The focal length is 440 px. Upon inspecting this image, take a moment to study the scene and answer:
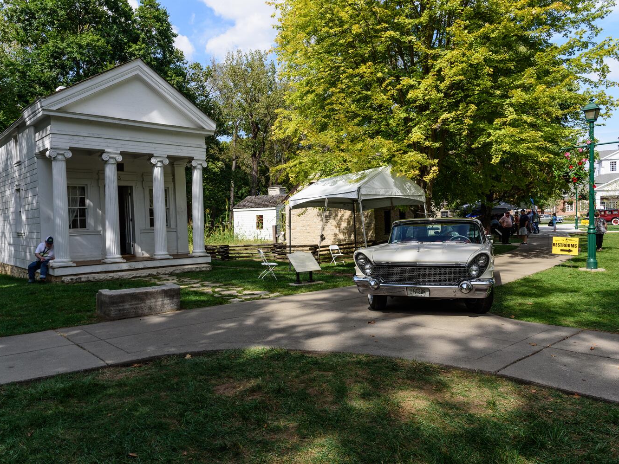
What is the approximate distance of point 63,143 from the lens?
42.5 feet

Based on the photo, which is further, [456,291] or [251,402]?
[456,291]

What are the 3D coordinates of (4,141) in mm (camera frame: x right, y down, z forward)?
(-11468, -3400, 16660)

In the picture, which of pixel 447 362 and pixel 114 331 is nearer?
pixel 447 362

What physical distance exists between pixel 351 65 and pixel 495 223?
17742 millimetres

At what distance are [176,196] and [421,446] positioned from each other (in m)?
15.3

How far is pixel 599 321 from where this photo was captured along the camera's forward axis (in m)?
6.81

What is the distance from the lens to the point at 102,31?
27.9 metres

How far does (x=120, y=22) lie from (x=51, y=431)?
103ft

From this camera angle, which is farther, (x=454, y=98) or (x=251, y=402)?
(x=454, y=98)

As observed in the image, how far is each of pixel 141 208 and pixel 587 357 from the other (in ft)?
49.2

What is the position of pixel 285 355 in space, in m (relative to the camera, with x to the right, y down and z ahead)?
(-0.28, 1.46, 5.24)

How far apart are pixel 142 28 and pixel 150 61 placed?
3.15 metres

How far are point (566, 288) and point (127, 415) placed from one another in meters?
9.71

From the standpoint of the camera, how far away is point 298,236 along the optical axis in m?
25.7

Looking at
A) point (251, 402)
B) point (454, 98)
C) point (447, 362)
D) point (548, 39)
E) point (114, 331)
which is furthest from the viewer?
point (548, 39)

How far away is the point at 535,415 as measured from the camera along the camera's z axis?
3478mm

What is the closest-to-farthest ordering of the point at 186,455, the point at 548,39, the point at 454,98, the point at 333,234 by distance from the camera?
the point at 186,455 < the point at 454,98 < the point at 548,39 < the point at 333,234

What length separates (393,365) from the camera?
187 inches

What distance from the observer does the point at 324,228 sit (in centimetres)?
2423

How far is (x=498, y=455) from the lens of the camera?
9.47ft

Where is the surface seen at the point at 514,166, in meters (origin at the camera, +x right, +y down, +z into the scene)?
(7.73, -2.46, 16.56)

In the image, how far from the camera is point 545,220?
7035 cm
